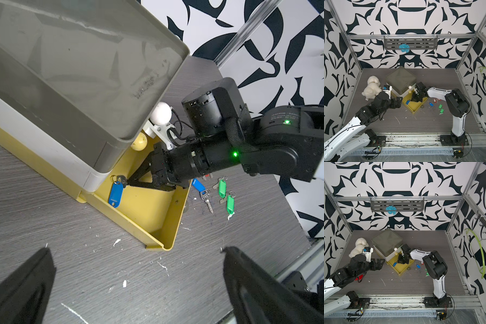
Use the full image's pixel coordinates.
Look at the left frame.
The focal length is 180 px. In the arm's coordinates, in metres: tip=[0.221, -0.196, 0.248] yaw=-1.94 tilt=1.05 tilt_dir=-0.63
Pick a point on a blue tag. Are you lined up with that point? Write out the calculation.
Blue tag: at (116, 194)
Going straight down, the gripper lands at: (73, 265)
Gap right in the image ≈ 0.061 m
Gap up in the image ≈ 0.112 m
Image right, in the arm's axes = (cos(yaw), sin(yaw)) = (cos(-1.94), sin(-1.94)) = (-0.361, -0.933)
Image up, in the arm's axes = (-sin(yaw), cos(yaw)) = (0.933, -0.361)
Move = gap right · image right + gap up · image up = 0.061 · (-0.361, -0.933) + 0.112 · (0.933, -0.361) = (0.082, -0.097) m
Goal = tip + move = (0.221, -0.196) + (0.082, -0.097) = (0.303, -0.293) m
Length of the move = √(0.082² + (-0.097)²) = 0.127 m
Lined up (within 0.02 m)? 0.127 ≥ 0.02, so no
